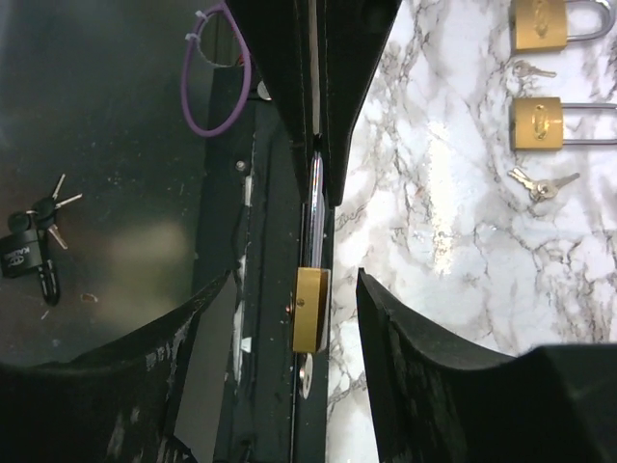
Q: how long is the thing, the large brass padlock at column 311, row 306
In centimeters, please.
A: 2.5 centimeters
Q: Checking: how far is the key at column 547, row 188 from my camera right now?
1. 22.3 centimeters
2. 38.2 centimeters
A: 2.
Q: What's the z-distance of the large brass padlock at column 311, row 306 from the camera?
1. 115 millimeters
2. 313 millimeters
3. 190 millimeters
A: 1.
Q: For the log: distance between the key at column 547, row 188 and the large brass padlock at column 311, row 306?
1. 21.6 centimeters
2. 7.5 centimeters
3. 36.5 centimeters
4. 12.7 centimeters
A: 3.
